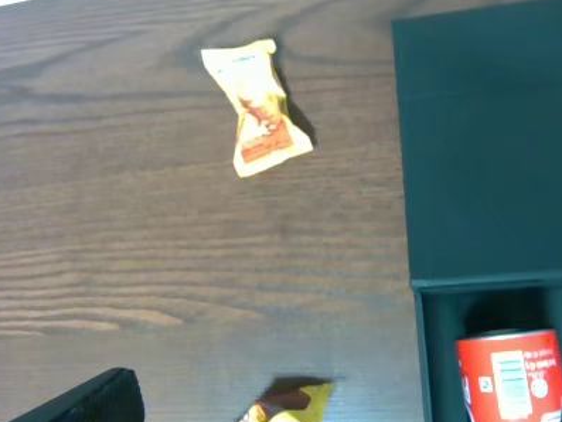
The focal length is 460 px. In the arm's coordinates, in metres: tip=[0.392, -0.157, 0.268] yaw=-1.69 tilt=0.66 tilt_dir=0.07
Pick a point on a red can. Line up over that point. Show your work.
Red can: at (510, 360)
Spot straight below the gripper: (396, 341)
Gap right in the image ≈ 0.071 m
Gap up in the image ≈ -0.008 m
Image right, in the arm's axes = (cos(yaw), sin(yaw)) = (cos(-1.69), sin(-1.69)) = (-0.119, -0.993)
Image up, in the arm's axes = (-sin(yaw), cos(yaw)) = (0.993, -0.119)
Move = gap right · image right + gap up · image up = 0.071 · (-0.119, -0.993) + (-0.008) · (0.993, -0.119) = (-0.016, -0.070) m
New position = tip + move = (0.392, -0.157) + (-0.016, -0.070) = (0.376, -0.227) m
Length of the move = √((-0.016)² + (-0.070)²) = 0.072 m
Lined up before moving (within 0.02 m)? 0.072 ≥ 0.02, so no
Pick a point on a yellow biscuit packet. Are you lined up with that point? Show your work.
Yellow biscuit packet: at (271, 140)
Spot straight below the gripper: (396, 341)
Gap right in the image ≈ -0.100 m
Gap up in the image ≈ 0.160 m
Image right, in the arm's axes = (cos(yaw), sin(yaw)) = (cos(-1.69), sin(-1.69)) = (-0.119, -0.993)
Image up, in the arm's axes = (-sin(yaw), cos(yaw)) = (0.993, -0.119)
Move = gap right · image right + gap up · image up = -0.100 · (-0.119, -0.993) + 0.160 · (0.993, -0.119) = (0.171, 0.080) m
New position = tip + move = (0.392, -0.157) + (0.171, 0.080) = (0.563, -0.077) m
Length of the move = √(0.171² + 0.080²) = 0.189 m
Lined up (within 0.02 m)? 0.189 ≥ 0.02, so no
